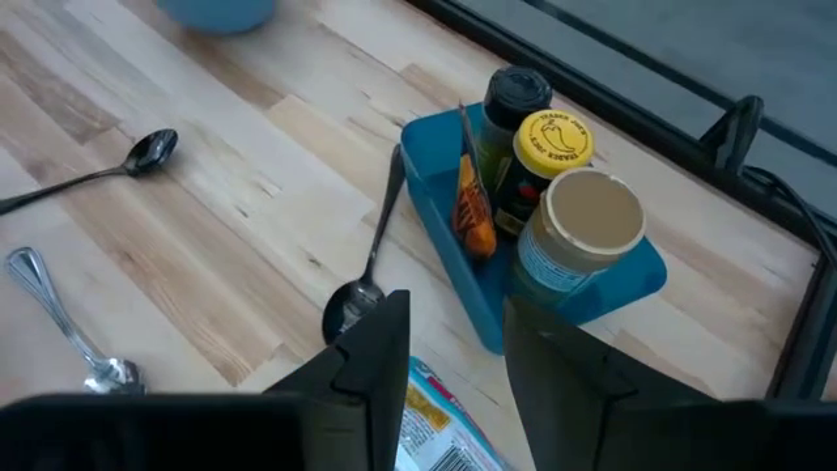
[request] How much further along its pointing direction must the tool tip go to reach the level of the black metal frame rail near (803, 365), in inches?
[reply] 6
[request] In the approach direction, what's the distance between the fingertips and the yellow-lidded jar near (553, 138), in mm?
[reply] 178
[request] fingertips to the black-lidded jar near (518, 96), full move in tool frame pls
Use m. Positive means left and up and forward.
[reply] -0.06, 0.04, 0.21
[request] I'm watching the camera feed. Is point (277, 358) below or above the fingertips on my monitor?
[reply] Below.
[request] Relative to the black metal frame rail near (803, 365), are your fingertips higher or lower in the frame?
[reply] Higher.
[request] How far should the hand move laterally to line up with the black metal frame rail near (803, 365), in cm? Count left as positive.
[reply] -27
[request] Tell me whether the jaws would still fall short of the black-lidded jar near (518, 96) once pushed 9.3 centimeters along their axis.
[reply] Yes.
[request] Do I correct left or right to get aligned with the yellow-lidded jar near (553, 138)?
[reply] right
